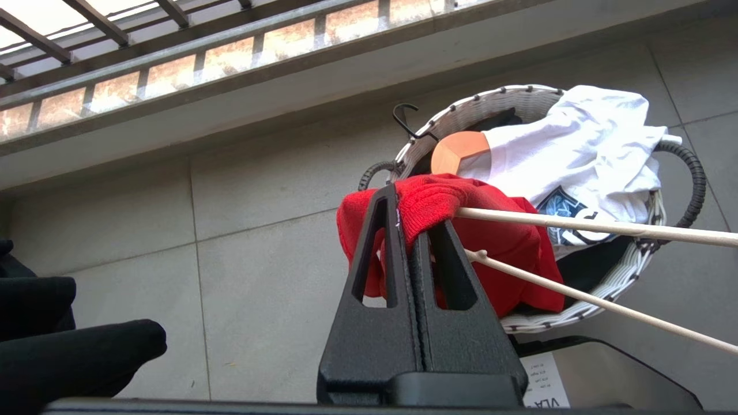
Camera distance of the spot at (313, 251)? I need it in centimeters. 92.5
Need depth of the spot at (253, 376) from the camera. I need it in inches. 35.1
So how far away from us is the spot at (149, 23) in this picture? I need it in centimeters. 71.9
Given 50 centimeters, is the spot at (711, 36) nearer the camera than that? No
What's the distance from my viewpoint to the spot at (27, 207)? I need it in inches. 43.1
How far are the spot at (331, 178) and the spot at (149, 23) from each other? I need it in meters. 0.492
